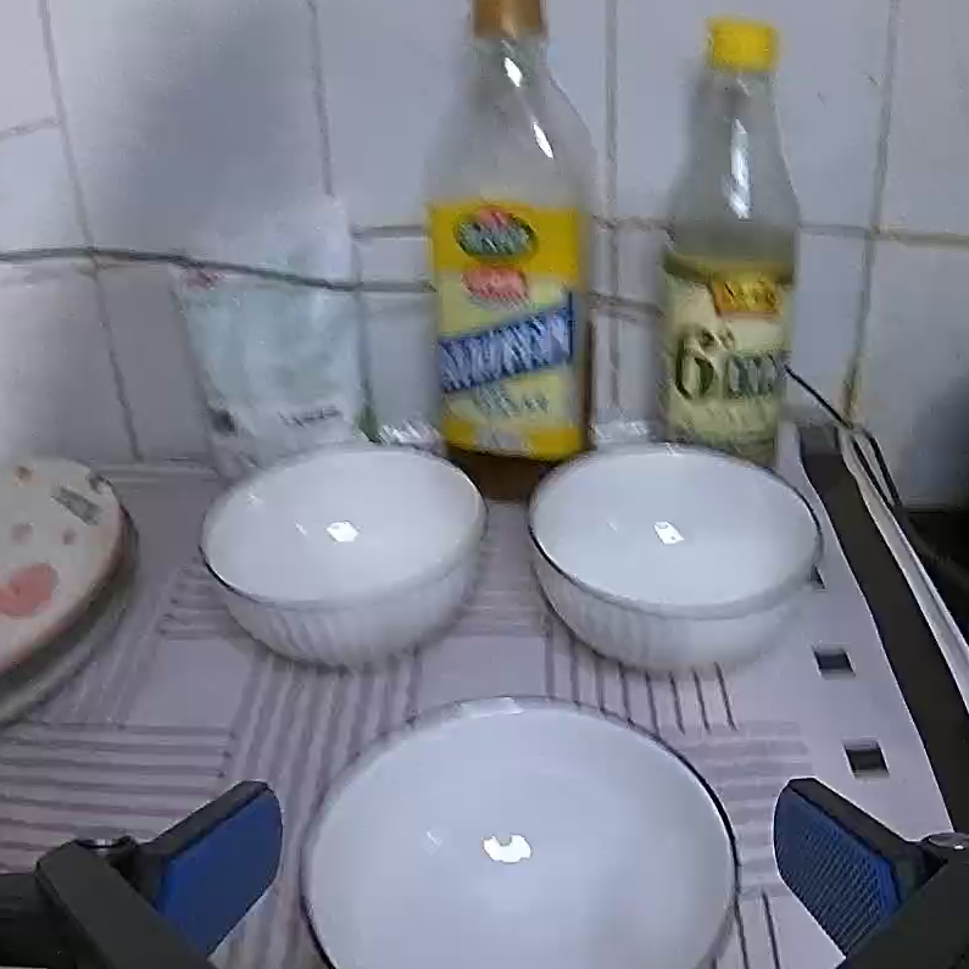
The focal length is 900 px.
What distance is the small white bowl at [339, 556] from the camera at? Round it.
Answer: 0.41 meters
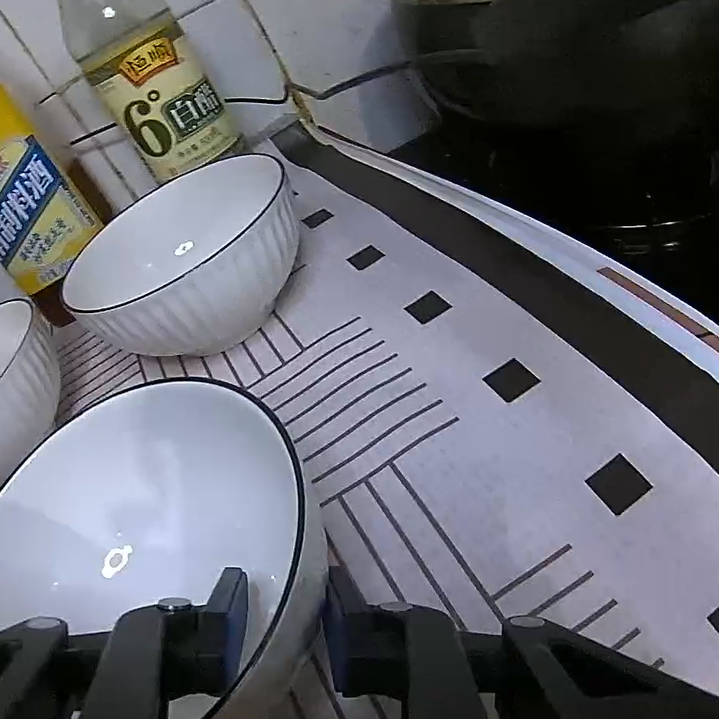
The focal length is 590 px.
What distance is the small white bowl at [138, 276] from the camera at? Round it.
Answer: 0.29 meters
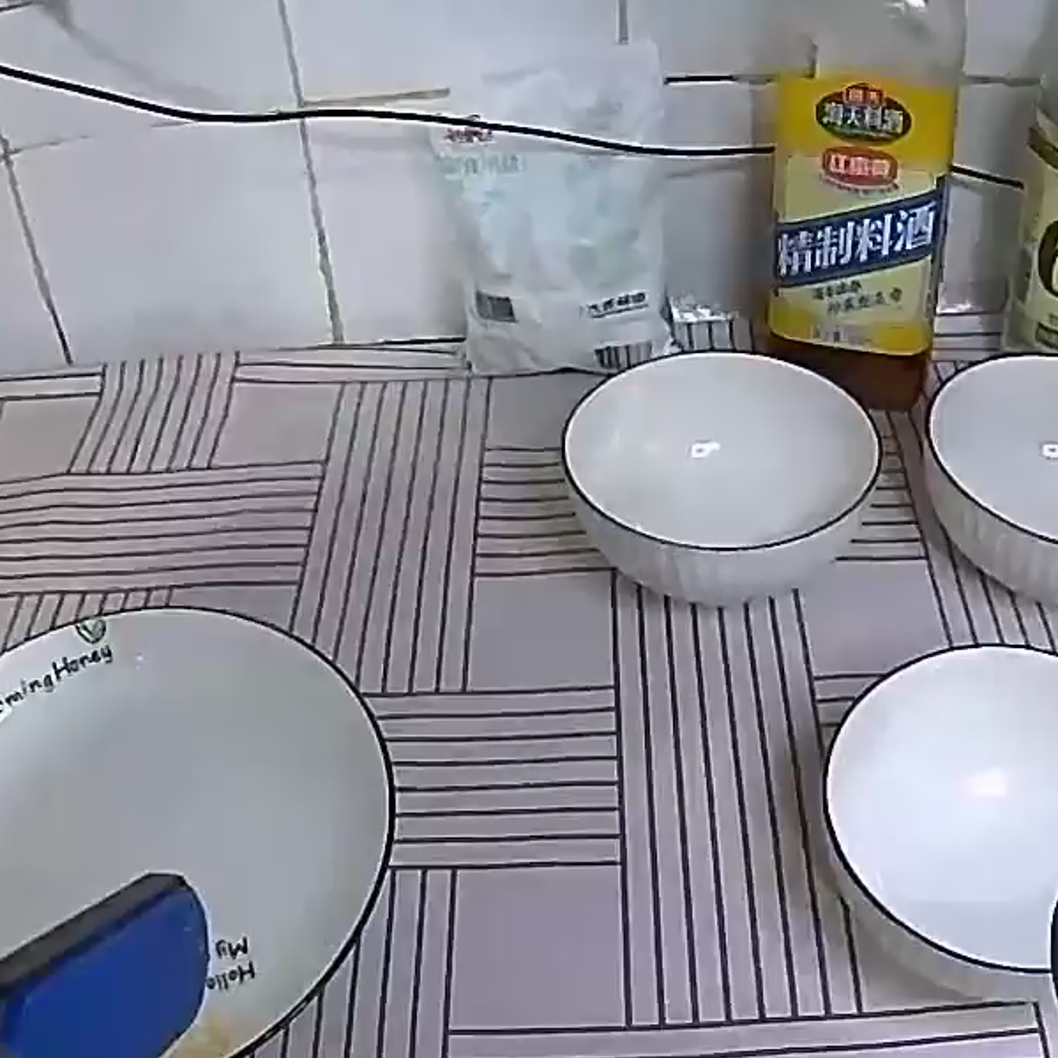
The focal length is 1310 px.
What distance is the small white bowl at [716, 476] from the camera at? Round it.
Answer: 0.53 meters
